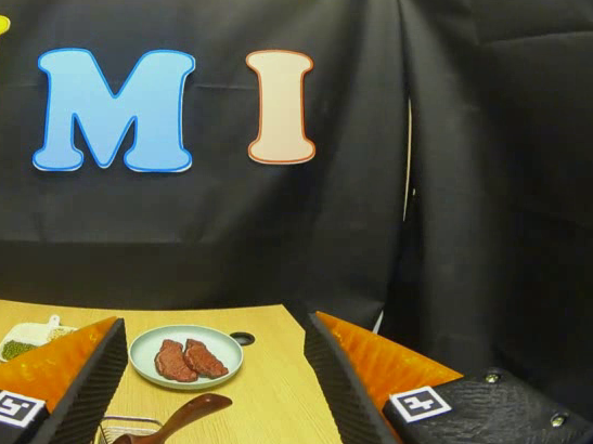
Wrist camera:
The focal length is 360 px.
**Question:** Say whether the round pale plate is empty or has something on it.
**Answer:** has something on it

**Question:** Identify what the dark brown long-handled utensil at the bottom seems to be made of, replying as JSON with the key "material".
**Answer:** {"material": "wood"}

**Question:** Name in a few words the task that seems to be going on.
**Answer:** preparing or cooking food

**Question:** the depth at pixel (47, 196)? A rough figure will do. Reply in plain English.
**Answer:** I'd estimate 581 millimeters.

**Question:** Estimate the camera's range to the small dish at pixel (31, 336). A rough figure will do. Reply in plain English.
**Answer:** It's 474 millimeters away.

